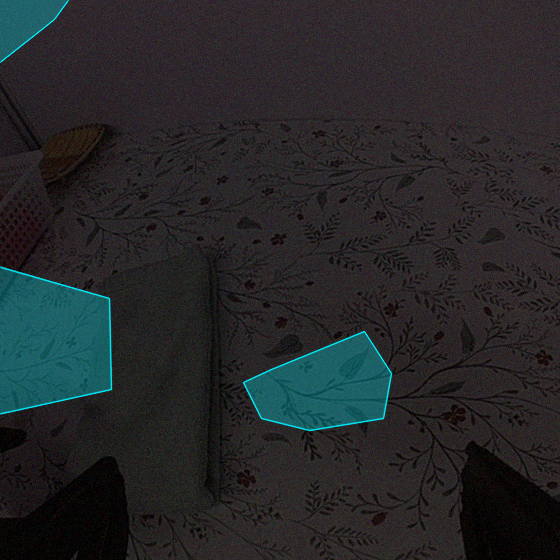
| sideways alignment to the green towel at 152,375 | Left by 11.7 cm. |
